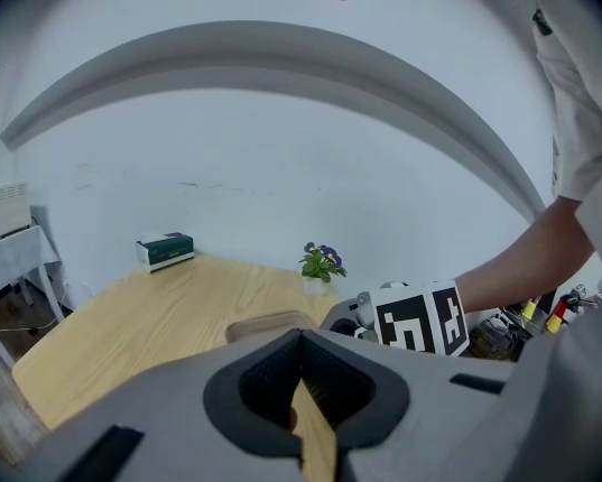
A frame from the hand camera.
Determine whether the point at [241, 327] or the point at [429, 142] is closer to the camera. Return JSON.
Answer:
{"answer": "point at [241, 327]"}
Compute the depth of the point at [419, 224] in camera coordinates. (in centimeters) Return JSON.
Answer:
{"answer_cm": 63.1}
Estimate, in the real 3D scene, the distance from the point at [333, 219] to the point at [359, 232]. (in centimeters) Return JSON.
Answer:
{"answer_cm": 11.3}
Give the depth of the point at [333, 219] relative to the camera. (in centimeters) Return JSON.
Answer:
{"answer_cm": 58.4}
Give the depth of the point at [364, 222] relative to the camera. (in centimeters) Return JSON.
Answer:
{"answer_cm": 60.0}
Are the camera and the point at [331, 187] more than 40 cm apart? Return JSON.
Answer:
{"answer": true}
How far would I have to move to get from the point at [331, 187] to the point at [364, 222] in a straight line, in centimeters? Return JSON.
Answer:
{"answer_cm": 17.8}
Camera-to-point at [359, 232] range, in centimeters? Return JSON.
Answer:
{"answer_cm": 60.8}
